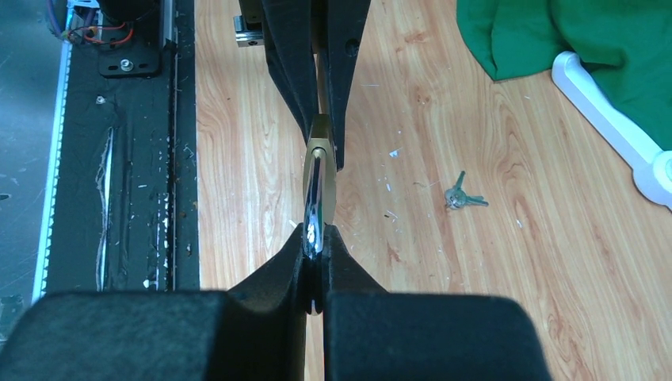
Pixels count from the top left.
> Report the depth value at the spot at pixel (x=33, y=57). Give it in centimeters.
Approximately 41 cm.
> Report the depth value at the spot at pixel (x=389, y=322). Give it in centimeters.
Approximately 3 cm.
> Report the depth value at the spot at pixel (x=248, y=112). Give it in centimeters.
Approximately 40 cm.
> Report the depth value at the spot at pixel (x=472, y=115). Give it in centimeters.
Approximately 42 cm.
> Report the depth value at the spot at pixel (x=603, y=28). Give it in centimeters.
Approximately 38 cm.
> Report the depth value at the spot at pixel (x=142, y=201). Give it in centimeters.
Approximately 37 cm.
> The spot at pixel (x=278, y=270) — depth? Give it in centimeters.
Approximately 9 cm.
